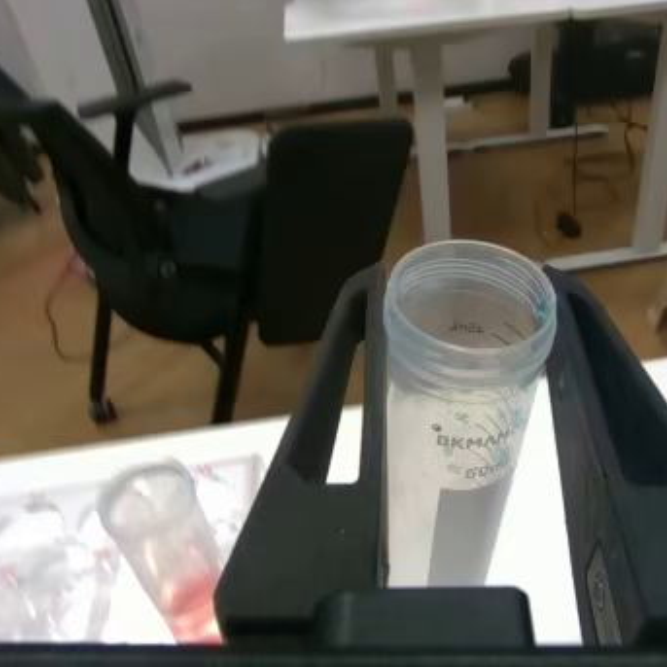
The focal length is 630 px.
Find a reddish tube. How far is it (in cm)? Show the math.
Position in the image: (164, 551)
Opposite edges: (133, 571), (214, 538)
Size in pixels = √((214 - 133)² + (571 - 538)²) = 87 px
Actual size ≈ 2.8 cm
Distance from the camera = focal length × actual size / size in pixels = 630 × 2.8 / 87 = 20.3 cm
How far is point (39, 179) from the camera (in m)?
2.369
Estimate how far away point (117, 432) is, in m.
1.394
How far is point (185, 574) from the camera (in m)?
0.218
